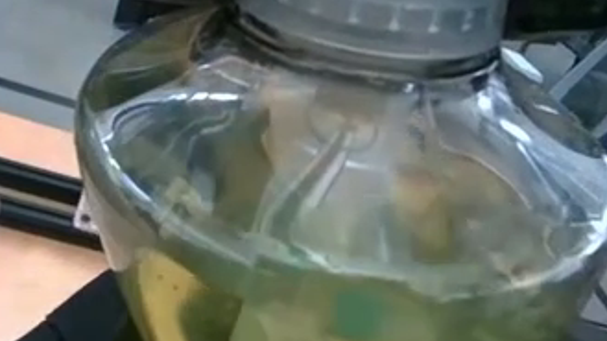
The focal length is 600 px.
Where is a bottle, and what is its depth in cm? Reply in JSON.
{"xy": [357, 205], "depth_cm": 6.2}
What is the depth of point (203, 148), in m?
0.067
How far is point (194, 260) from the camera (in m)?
0.062
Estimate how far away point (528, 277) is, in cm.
6.0
